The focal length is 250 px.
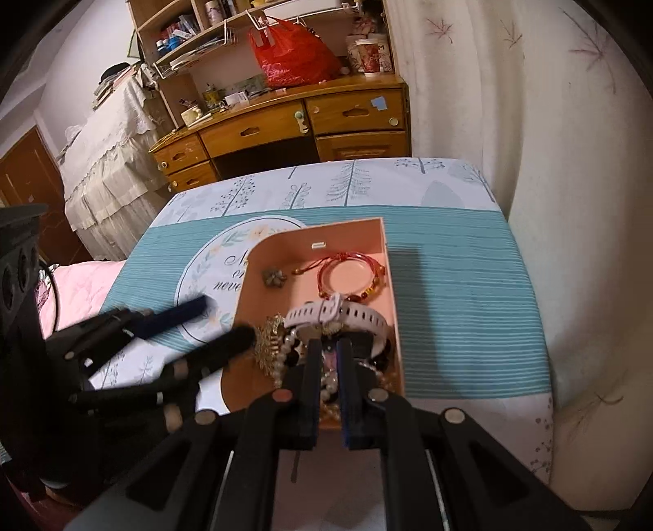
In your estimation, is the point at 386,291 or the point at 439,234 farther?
the point at 439,234

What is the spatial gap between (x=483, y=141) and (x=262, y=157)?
2.922 ft

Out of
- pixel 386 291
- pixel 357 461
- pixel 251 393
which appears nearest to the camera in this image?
pixel 357 461

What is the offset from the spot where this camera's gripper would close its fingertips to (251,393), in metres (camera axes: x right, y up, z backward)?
(-0.064, -0.056, -0.055)

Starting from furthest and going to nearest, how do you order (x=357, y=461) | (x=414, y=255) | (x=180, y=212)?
(x=180, y=212) → (x=414, y=255) → (x=357, y=461)

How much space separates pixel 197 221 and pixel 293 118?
61.1 centimetres

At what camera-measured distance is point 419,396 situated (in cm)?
16.9

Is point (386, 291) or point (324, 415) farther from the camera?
point (386, 291)

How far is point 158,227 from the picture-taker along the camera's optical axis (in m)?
0.435

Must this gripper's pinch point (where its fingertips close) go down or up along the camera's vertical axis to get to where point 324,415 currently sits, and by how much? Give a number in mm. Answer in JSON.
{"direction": "down", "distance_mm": 59}

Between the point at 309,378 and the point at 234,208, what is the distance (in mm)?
372

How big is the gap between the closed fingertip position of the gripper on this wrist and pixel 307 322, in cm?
3.3

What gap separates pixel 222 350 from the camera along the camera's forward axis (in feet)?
0.371

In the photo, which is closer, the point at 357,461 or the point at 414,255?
the point at 357,461

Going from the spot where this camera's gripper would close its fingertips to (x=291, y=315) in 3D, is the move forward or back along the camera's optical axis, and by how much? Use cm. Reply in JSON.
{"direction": "forward", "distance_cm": 4.0}

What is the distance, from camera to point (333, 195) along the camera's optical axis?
0.346 meters

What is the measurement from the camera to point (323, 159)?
34.92 inches

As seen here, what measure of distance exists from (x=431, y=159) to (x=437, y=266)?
9.50 inches

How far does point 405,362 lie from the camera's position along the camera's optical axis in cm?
18.9

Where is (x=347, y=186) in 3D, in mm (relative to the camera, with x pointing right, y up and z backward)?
(30, 140, -352)

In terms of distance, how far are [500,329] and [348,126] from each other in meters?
0.826

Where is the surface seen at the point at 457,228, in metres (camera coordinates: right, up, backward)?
(0.152, 0.063, -0.262)

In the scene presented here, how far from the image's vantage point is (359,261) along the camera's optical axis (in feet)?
0.847

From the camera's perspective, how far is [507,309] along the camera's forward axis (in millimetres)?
191

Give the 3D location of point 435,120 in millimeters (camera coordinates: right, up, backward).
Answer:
(229, 342, -416)

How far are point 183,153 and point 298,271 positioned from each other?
108.4 centimetres

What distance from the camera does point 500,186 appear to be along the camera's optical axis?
11.70 inches
